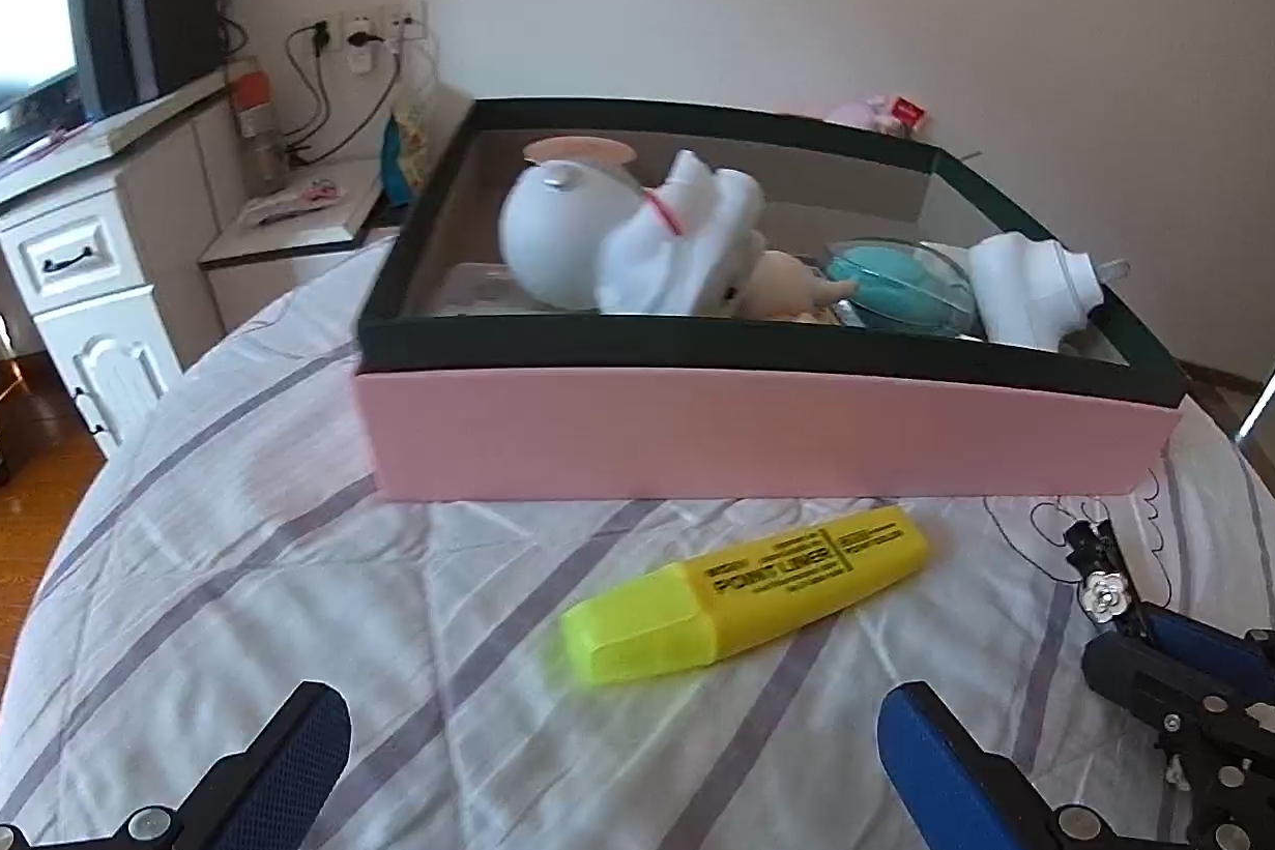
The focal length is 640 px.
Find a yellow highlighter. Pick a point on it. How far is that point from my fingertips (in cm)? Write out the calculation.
Where the fingertips would meet: pixel (607, 669), depth: about 13.1 cm
Yellow highlighter: pixel (689, 614), depth: about 14.2 cm
Forward = object depth - fingertip depth = 14.2 - 13.1 = 1.1 cm
Right of the fingertips: about 1.8 cm
Down from the fingertips: about -1.0 cm
Distance = sqrt(forward^2 + right^2 + down^2) = sqrt(1.1^2 + 1.8^2 + (-1.0)^2) = 2.3 cm
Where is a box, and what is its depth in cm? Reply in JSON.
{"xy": [505, 403], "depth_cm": 15.6}
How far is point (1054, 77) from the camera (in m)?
1.018
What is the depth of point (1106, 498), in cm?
19.6
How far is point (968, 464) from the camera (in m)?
0.180
